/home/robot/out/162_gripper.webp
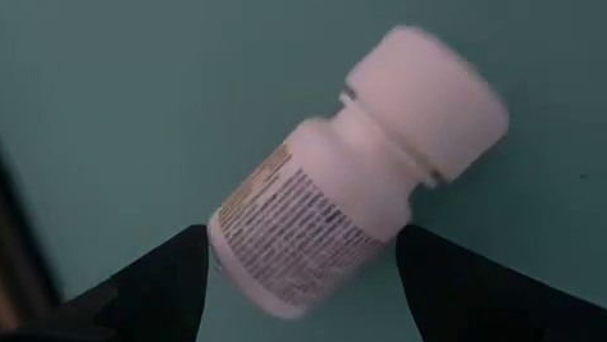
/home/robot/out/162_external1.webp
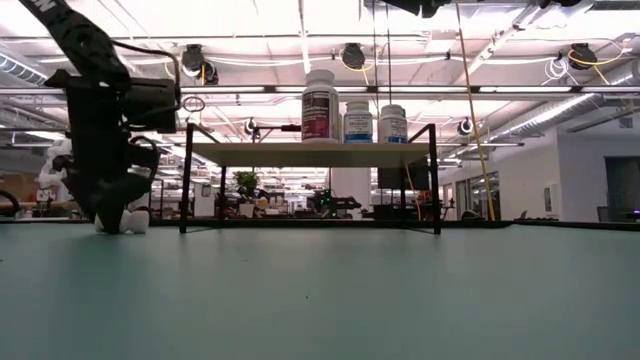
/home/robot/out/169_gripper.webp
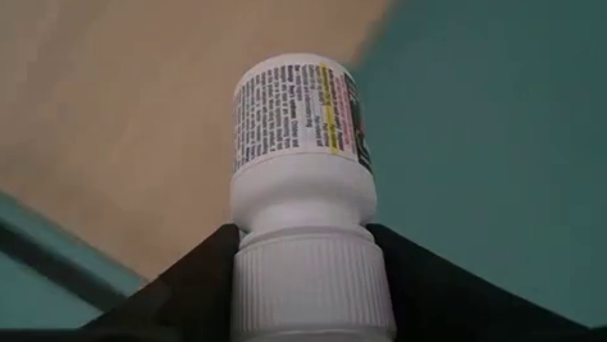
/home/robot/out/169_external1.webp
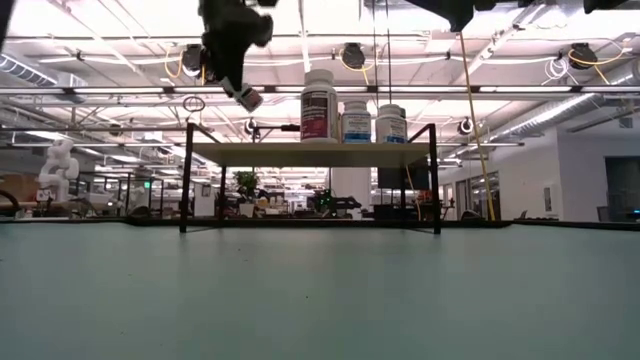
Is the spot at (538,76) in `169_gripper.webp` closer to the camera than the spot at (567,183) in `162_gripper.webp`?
No
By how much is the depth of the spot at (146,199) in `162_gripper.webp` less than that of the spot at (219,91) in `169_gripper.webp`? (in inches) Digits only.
1.9
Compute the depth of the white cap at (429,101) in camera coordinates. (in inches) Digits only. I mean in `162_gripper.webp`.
3.2
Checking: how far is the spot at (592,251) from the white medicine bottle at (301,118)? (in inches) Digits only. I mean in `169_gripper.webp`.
13.7
